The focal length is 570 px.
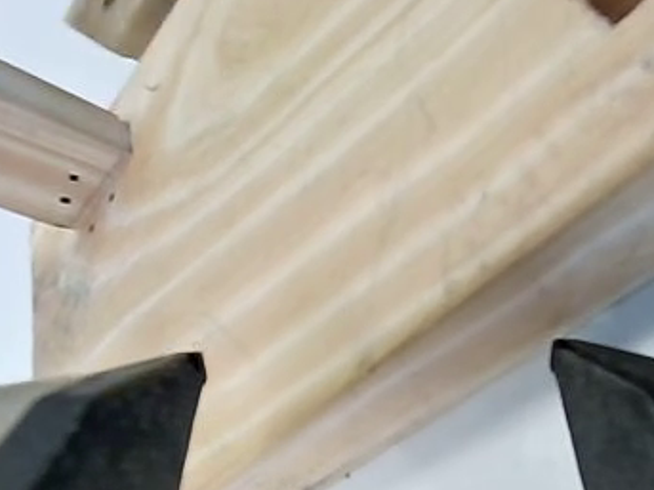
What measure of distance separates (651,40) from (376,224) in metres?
0.053

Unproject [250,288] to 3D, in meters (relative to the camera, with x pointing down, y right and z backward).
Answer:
(0.011, -0.018, -0.138)

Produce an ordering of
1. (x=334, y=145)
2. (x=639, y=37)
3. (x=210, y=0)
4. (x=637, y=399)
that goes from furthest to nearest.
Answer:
(x=210, y=0) → (x=334, y=145) → (x=639, y=37) → (x=637, y=399)

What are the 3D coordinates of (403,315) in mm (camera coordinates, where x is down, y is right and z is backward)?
(13, 14, -103)

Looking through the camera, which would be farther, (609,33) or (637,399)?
(609,33)

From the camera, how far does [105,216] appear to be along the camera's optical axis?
0.641ft

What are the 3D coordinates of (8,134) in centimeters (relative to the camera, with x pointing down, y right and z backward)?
(-3.1, -9.1, -17.6)

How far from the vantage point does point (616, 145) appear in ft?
0.283

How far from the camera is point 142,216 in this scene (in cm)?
18.2

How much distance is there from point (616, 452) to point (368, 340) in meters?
0.048

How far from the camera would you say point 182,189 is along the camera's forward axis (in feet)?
0.565

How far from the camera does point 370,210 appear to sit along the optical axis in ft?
0.390

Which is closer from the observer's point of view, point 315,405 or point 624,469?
point 624,469

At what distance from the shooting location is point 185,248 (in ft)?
0.531

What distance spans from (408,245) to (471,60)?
36 millimetres

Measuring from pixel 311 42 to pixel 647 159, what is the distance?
92mm

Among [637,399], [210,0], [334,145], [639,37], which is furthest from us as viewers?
[210,0]

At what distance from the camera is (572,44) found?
98 millimetres

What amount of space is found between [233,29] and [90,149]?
0.058 metres

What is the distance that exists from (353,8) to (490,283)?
0.265 ft

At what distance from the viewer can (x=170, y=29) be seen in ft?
0.675

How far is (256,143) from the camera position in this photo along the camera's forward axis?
15.5cm

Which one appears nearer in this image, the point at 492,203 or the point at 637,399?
the point at 637,399
